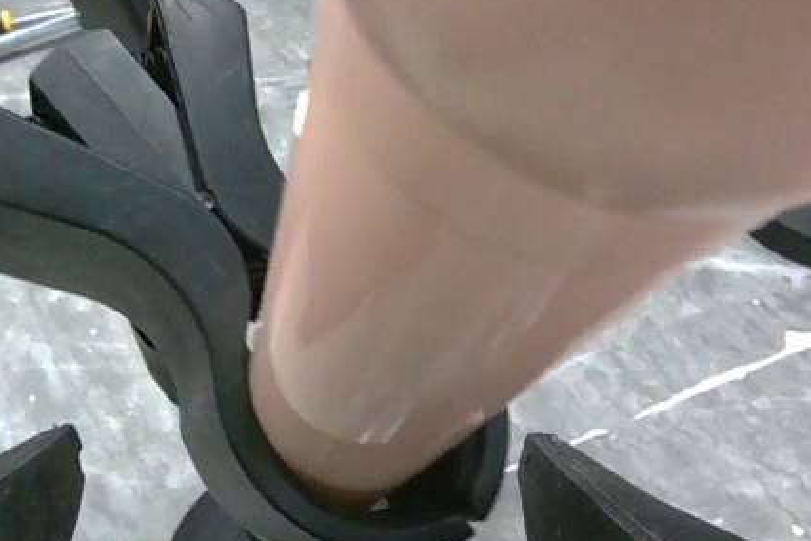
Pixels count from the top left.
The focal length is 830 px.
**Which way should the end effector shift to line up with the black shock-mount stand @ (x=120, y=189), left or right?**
left

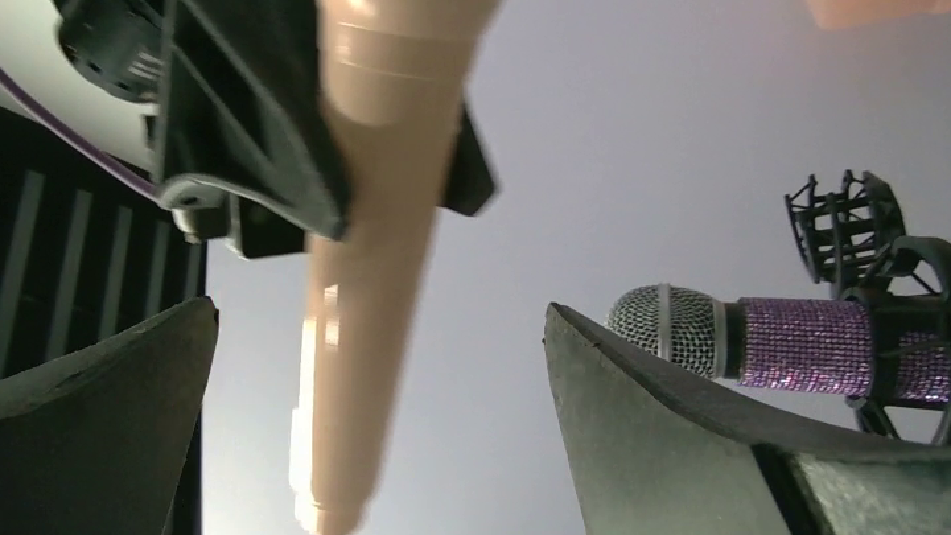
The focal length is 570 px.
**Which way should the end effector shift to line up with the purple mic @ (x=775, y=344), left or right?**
right

